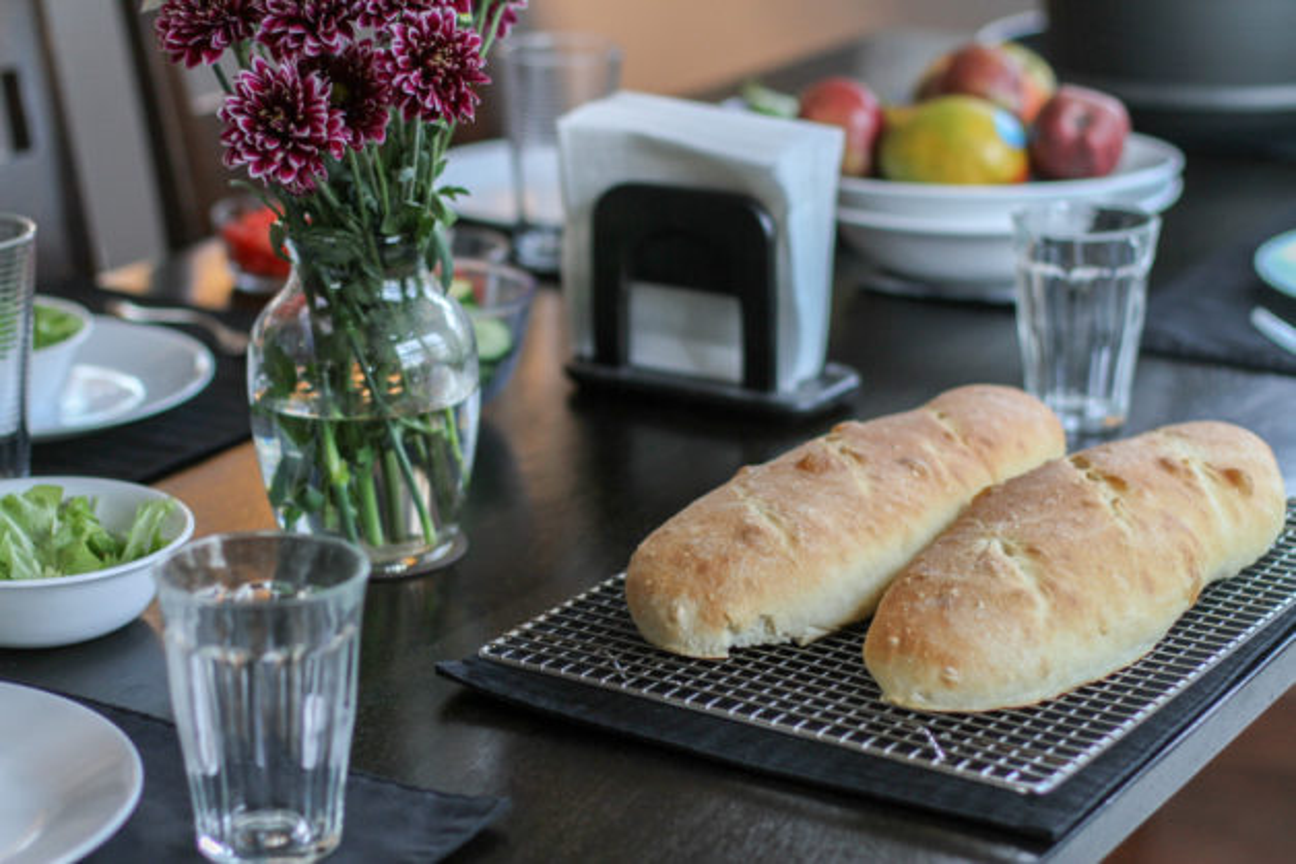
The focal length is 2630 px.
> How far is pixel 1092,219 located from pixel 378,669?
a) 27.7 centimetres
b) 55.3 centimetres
b
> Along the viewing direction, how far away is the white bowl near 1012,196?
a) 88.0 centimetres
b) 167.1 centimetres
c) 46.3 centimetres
b
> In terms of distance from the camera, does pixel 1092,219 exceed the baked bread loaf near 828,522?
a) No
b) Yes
b
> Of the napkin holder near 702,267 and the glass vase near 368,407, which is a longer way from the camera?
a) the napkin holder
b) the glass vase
a
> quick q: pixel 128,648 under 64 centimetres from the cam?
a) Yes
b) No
b
